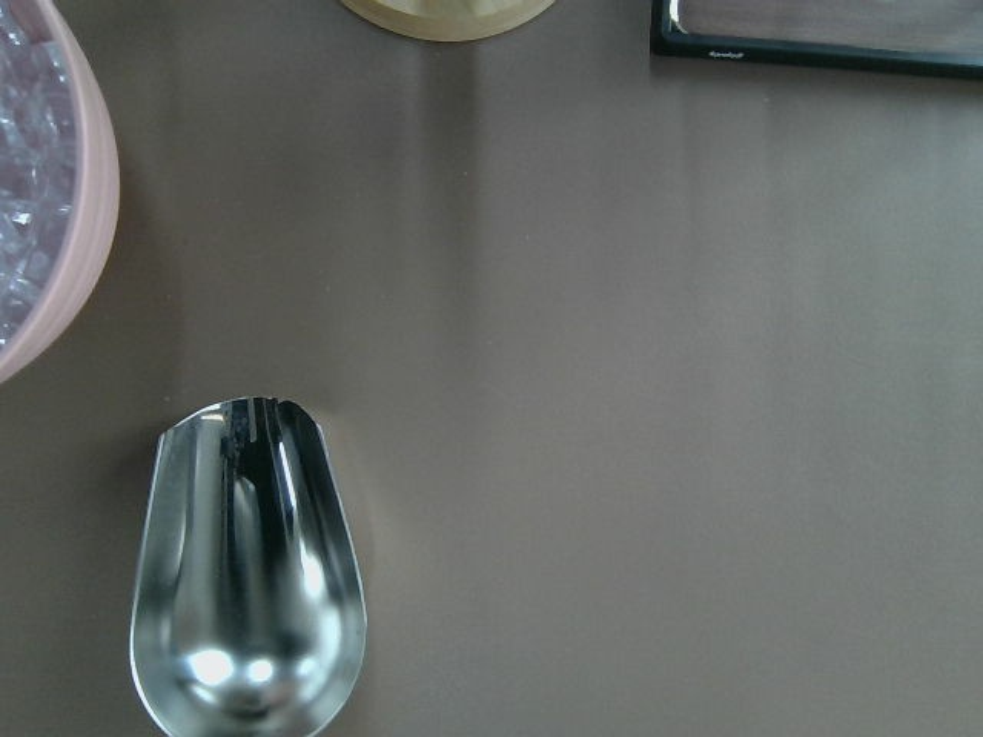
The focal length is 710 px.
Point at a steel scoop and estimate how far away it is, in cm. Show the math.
Pixel: (248, 567)
Edge pixels: (137, 567), (358, 567)
Size in the image = 358 − 137 = 221 px
Real size ≈ 9.0 cm
Distance from the camera = focal length × real size ÷ size in the image = 710 × 9.0 ÷ 221 = 28.9 cm
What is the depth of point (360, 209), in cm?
32.3
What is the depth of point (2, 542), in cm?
31.8
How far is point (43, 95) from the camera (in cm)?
26.2
